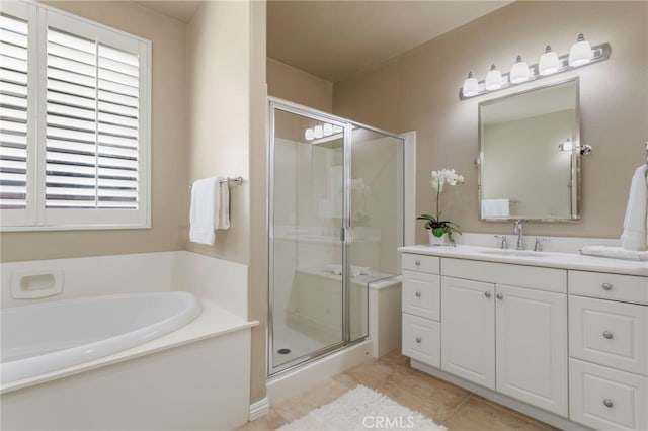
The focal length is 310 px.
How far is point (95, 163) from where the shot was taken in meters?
2.01

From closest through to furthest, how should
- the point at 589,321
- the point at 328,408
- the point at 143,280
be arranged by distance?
the point at 589,321 < the point at 328,408 < the point at 143,280

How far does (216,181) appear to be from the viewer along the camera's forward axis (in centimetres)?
181

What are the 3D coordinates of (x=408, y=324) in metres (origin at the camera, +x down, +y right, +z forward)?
(0.77, 0.60, 2.21)

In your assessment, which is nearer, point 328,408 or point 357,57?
point 328,408

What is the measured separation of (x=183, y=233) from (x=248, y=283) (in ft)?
3.26

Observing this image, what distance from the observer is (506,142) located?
2211mm

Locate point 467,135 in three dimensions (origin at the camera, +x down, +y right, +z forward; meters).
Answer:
(-0.62, 1.11, 2.43)

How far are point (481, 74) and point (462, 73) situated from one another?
15 centimetres

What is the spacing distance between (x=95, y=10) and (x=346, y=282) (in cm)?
253

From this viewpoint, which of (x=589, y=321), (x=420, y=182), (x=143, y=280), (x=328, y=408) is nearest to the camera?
(x=589, y=321)

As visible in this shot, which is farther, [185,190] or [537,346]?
[185,190]

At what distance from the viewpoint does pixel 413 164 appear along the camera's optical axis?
2.77 metres

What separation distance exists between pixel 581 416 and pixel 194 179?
2.62 metres

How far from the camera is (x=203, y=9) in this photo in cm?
220

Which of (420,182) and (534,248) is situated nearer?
(534,248)

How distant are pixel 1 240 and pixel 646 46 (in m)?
3.74

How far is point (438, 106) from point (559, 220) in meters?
1.24

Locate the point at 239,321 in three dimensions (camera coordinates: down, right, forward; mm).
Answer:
(576, -460, 1704)

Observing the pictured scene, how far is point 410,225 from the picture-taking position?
2.79 m

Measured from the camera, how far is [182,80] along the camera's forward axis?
2.40 meters

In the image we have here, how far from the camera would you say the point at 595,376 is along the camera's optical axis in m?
1.45

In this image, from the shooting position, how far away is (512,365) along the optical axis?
171 centimetres
